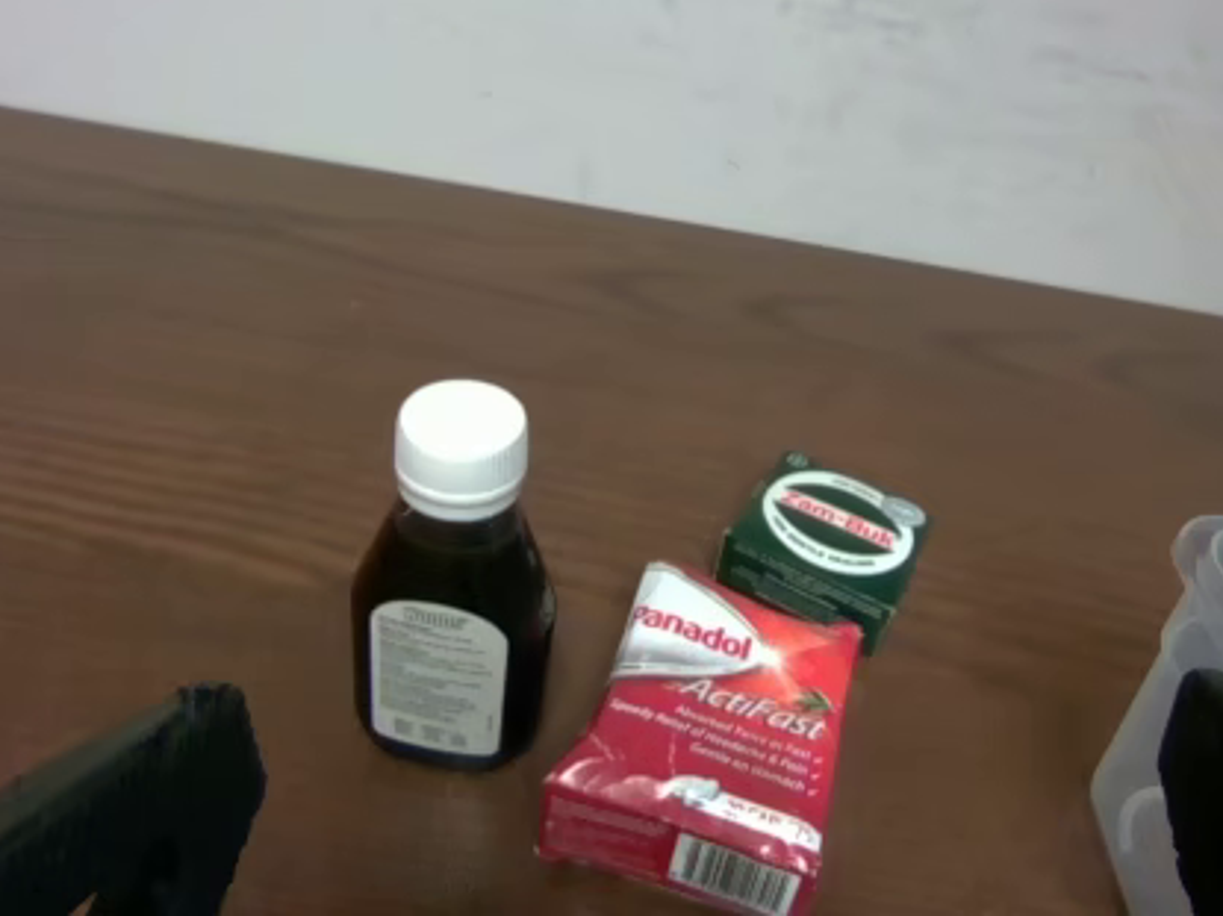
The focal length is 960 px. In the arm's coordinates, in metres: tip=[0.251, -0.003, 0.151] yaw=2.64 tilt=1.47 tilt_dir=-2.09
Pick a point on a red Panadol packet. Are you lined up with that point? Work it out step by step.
Red Panadol packet: pixel (691, 784)
Where the gripper would land if lowered straight down: below the picture
Offset right in the picture ≈ 0.025 m
Offset up in the picture ≈ 0.086 m
Picture right, in the arm's axes = (cos(yaw), sin(yaw)) = (cos(2.64), sin(2.64)) = (-0.877, 0.481)
Picture up, in the arm's axes = (-sin(yaw), cos(yaw)) = (-0.481, -0.877)
Move = offset right × picture right + offset up × picture up = 0.025 × (-0.877, 0.481) + 0.086 × (-0.481, -0.877) = (-0.063, -0.063) m
New position = tip + move = (0.251, -0.003) + (-0.063, -0.063) = (0.188, -0.066) m
Length of the move = √((-0.063)² + (-0.063)²) = 0.089 m
Lined up (within 0.02 m)? 0.089 ≥ 0.02, so no
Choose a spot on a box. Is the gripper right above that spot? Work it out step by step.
Box: pixel (820, 546)
Where the gripper would land if lowered straight down: below the picture
Offset right in the picture ≈ 0.071 m
Offset up in the picture ≈ 0.189 m
Picture right, in the arm's axes = (cos(yaw), sin(yaw)) = (cos(2.64), sin(2.64)) = (-0.877, 0.481)
Picture up, in the arm's axes = (-sin(yaw), cos(yaw)) = (-0.481, -0.877)
Move = offset right × picture right + offset up × picture up = 0.071 × (-0.877, 0.481) + 0.189 × (-0.481, -0.877) = (-0.153, -0.132) m
New position = tip + move = (0.251, -0.003) + (-0.153, -0.132) = (0.098, -0.135) m
Length of the move = √((-0.153)² + (-0.132)²) = 0.202 m
Lined up (within 0.02 m)? 0.202 ≥ 0.02, so no
